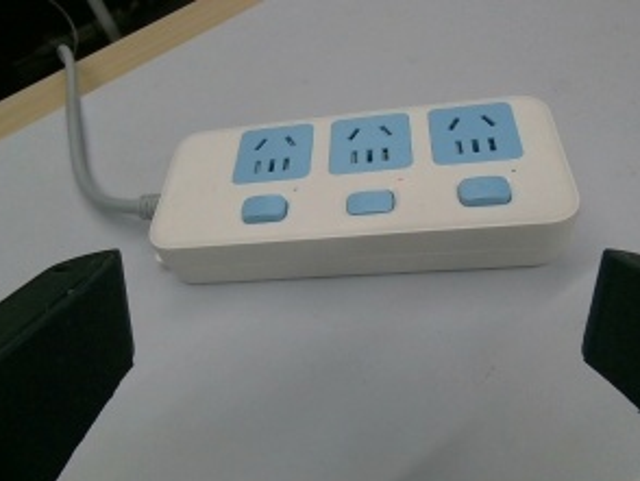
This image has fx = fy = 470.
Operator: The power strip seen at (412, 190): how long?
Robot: 165 millimetres
